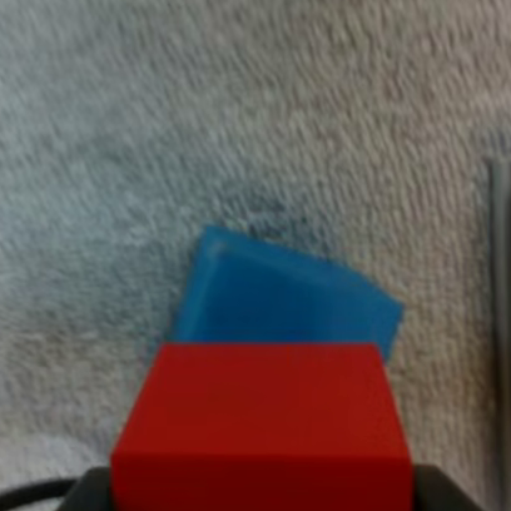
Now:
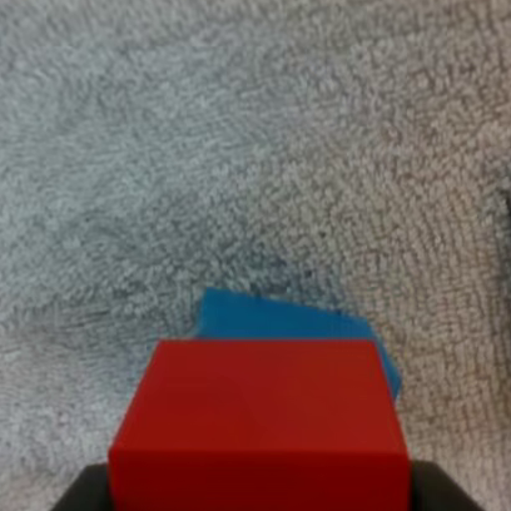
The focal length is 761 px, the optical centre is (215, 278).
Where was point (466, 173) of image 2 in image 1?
[456, 138]
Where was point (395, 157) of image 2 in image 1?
[394, 115]
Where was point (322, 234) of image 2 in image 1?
[321, 184]
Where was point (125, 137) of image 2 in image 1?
[142, 65]
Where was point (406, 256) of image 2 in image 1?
[395, 212]
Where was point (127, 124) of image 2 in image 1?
[145, 52]
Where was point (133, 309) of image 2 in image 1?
[132, 241]
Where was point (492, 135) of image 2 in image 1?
[483, 105]
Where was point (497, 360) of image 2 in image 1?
[467, 319]
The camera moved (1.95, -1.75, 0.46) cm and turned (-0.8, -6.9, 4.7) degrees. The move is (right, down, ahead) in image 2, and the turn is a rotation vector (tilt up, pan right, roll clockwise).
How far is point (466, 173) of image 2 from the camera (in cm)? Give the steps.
Match in image 1: (456, 138)
Lens distortion: small
Corrected for the turn = (456, 138) rotated by (0.8, 6.9, -4.7) degrees = (549, 96)
Shift in x = 549 − 466 = 83 px
Pixels from centre = 549 − 215 = 334 px
Depth = (focal length × move right − pixels from centre × move ahead) / shift = (761 × 1.95 − 334 × 0.46) / 83 = (1483.95 − 153.64) / 83 = 1330.31 / 83 = 16.0 cm
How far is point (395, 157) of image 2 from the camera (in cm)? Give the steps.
Match in image 1: (394, 115)
Lens distortion: small
Corrected for the turn = (394, 115) rotated by (0.8, 6.9, -4.7) degrees = (479, 79)
Shift in x = 479 − 395 = 84 px
Pixels from centre = 479 − 215 = 264 px
Depth = (focal length × move right − pixels from centre × move ahead) / shift = (761 × 1.95 − 264 × 0.46) / 84 = (1483.95 − 121.44) / 84 = 1362.51 / 84 = 16.2 cm
